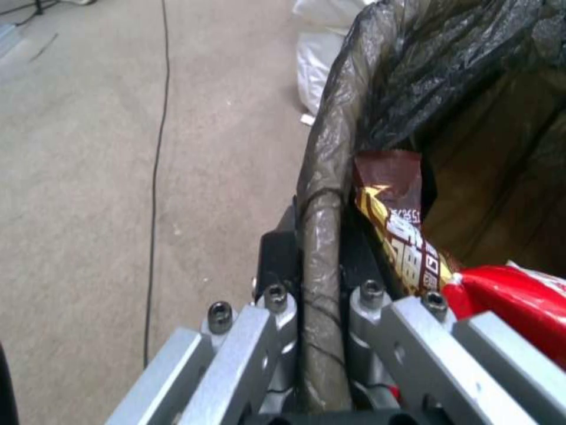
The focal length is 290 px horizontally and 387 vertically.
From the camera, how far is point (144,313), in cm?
about 55.6 cm

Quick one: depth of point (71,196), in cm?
about 71.0 cm

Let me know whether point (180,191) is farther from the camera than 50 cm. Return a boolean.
true

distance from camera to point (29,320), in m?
about 0.535 m

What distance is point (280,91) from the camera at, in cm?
about 102.7 cm

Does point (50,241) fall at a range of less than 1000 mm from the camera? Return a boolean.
true

